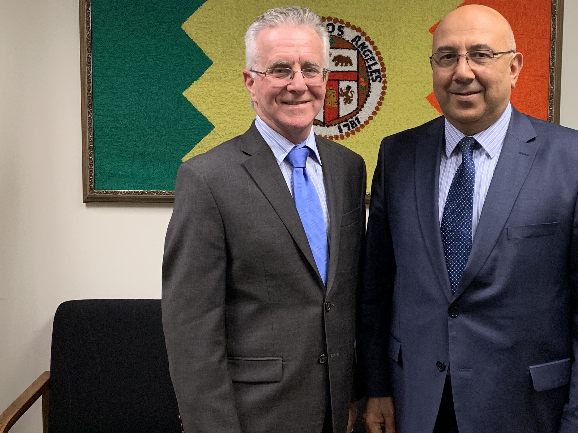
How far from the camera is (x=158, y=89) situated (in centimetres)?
248

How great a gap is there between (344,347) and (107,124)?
1391 millimetres

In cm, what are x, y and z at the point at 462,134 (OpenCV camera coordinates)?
(41, -19, 154)

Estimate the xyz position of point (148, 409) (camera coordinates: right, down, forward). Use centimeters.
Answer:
(-49, 68, 250)

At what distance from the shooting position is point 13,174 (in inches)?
103

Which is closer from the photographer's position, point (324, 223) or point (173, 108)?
point (324, 223)

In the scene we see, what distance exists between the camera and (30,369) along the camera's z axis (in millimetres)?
2750

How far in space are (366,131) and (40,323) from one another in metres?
1.45

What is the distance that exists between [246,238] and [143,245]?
4.01 feet

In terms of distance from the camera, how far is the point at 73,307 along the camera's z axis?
2.55 m

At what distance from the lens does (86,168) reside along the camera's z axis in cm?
256

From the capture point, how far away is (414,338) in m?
1.55

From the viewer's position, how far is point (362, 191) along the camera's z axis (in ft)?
5.61

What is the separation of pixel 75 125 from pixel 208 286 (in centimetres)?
135

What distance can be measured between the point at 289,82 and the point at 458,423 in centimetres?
84

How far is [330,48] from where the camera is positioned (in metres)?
2.15

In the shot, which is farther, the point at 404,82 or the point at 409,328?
the point at 404,82

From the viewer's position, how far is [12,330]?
2726 millimetres

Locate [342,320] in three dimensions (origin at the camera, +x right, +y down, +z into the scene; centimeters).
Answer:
(12, 24, 157)

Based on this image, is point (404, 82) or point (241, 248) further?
point (404, 82)

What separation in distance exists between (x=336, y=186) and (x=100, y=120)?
4.08 feet
